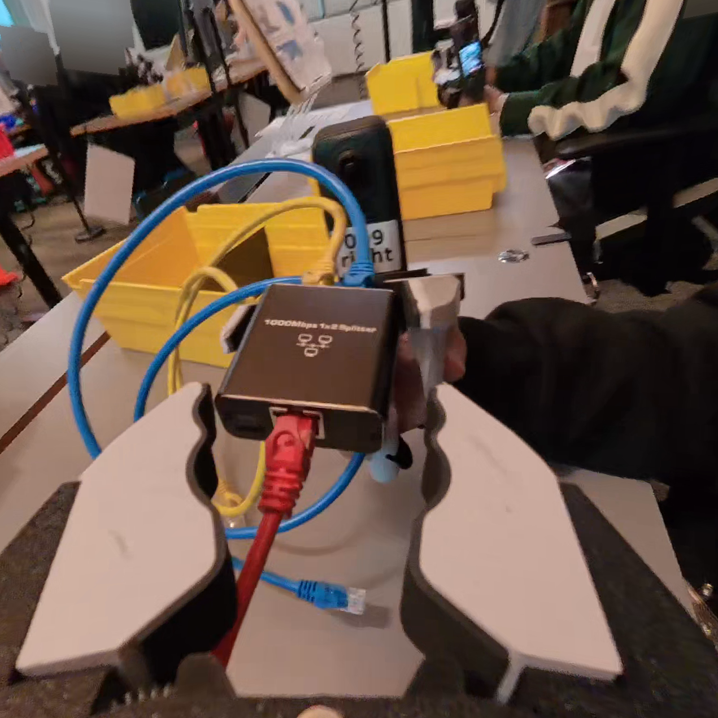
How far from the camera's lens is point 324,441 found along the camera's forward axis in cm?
13.8

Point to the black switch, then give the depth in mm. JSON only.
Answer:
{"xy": [309, 364], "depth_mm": 142}

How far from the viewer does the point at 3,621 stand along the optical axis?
55 millimetres

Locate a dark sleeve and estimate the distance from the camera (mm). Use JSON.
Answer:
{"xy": [632, 381], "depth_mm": 312}

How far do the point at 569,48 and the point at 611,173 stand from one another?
313 mm

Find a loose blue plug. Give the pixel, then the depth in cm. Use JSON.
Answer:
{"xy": [329, 595], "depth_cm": 25.0}

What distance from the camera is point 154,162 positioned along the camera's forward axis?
10.934 ft

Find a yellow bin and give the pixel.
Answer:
(156,287)

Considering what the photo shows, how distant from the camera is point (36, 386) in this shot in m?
0.528

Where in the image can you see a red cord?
(286,452)

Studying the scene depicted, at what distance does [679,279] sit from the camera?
1.066m

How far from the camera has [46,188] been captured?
474.9 cm

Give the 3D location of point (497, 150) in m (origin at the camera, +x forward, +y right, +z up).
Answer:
(0.697, 0.181, 0.273)

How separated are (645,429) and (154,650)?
1.082 feet

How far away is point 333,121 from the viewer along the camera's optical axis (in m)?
1.475

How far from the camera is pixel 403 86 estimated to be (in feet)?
4.650

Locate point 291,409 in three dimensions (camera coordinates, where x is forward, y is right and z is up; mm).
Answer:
(132, -21, -16)

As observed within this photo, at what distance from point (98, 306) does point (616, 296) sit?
1.443 meters
